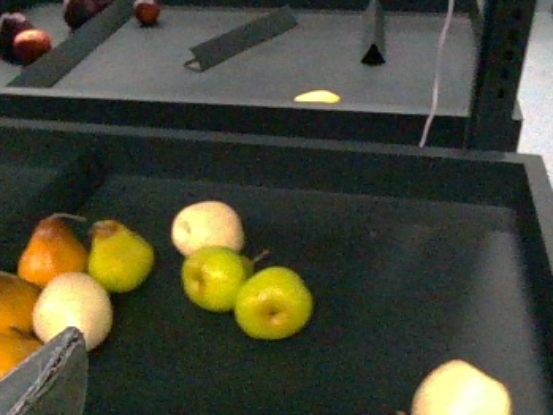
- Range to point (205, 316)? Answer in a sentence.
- Looking through the camera, point (205, 316) is about 688 millimetres away.
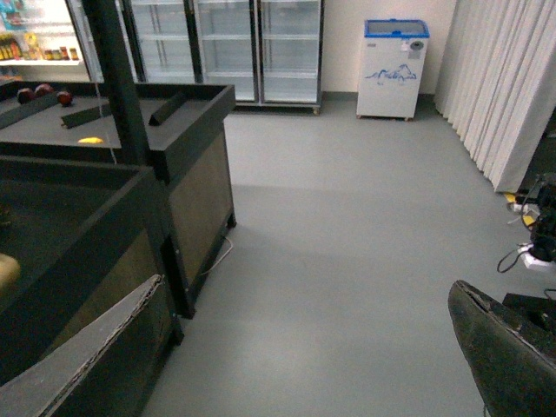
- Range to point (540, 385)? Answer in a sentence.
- Looking through the camera, point (540, 385) is about 69 millimetres away.
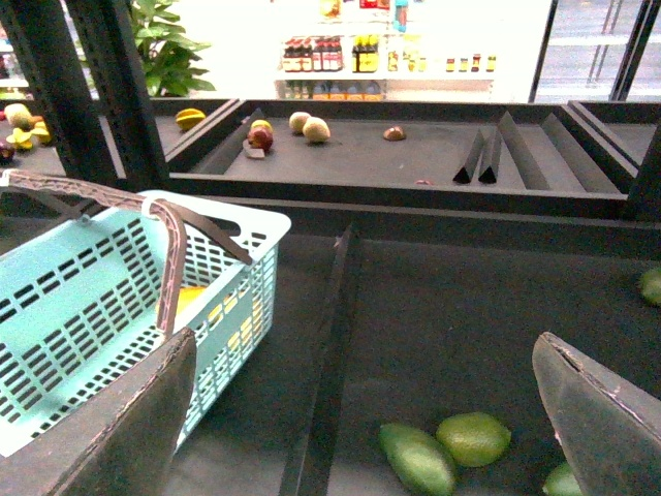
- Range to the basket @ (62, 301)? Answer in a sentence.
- Looking through the camera, the basket @ (62, 301) is about 544 millimetres away.
